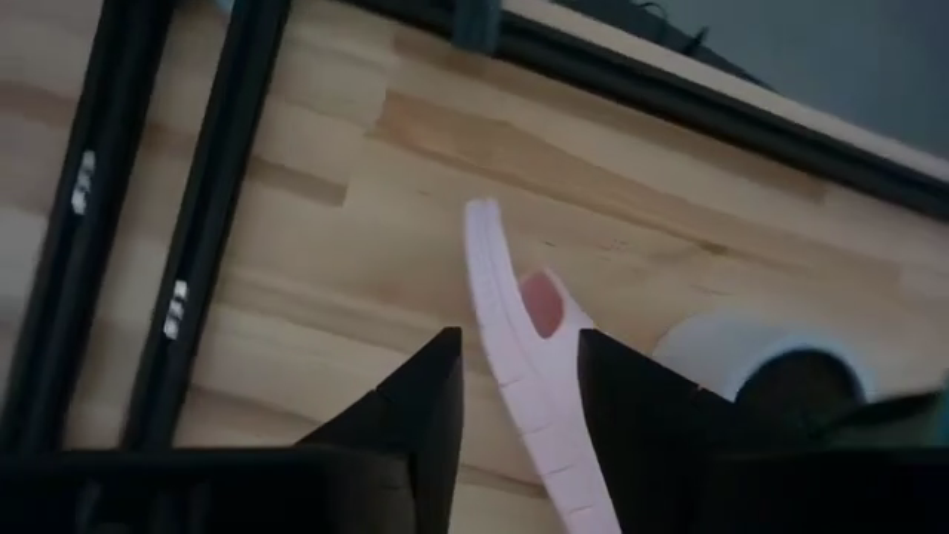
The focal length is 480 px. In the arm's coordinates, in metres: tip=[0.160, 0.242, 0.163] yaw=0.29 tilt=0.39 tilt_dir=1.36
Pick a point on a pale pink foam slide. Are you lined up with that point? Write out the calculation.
Pale pink foam slide: at (531, 318)
Going straight down, the gripper lands at: (438, 300)
Offset right in the picture ≈ 0.030 m
Offset up in the picture ≈ -0.002 m
Picture right, in the arm's axes = (cos(yaw), sin(yaw)) = (cos(0.29), sin(0.29)) = (0.958, 0.286)
Picture up, in the arm's axes = (-sin(yaw), cos(yaw)) = (-0.286, 0.958)
Move = offset right × picture right + offset up × picture up = 0.030 × (0.958, 0.286) + (-0.002) × (-0.286, 0.958) = (0.029, 0.007) m
Target = tip + move = (0.160, 0.242) + (0.029, 0.007) = (0.189, 0.249) m
Distance to move = √(0.029² + 0.007²) = 0.030 m
Lined up (within 0.02 m)? 0.030 ≥ 0.02, so no
